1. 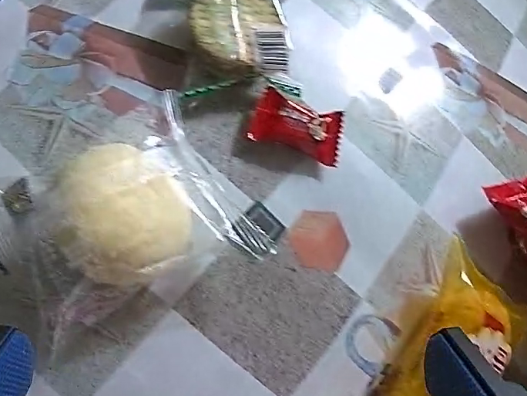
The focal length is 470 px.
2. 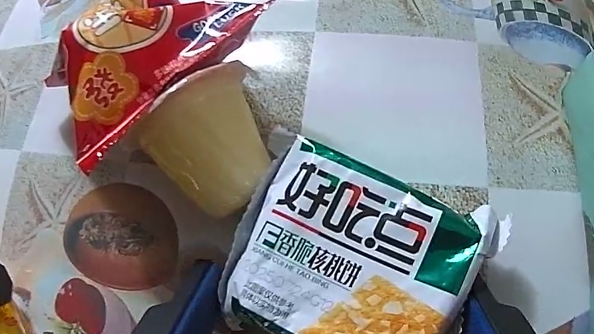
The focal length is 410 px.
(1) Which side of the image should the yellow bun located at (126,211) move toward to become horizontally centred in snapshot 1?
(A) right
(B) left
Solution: (A)
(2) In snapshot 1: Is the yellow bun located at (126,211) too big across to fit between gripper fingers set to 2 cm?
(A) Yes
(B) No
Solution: (A)
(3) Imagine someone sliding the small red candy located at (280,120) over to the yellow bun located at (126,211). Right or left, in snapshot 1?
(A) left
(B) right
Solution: (A)
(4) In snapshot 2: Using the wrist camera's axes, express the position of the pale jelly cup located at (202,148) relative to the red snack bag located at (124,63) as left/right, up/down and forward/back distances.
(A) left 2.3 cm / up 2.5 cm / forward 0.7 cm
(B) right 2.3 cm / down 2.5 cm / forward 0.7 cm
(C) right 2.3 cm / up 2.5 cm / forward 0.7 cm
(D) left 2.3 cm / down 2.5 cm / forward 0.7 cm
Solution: (B)
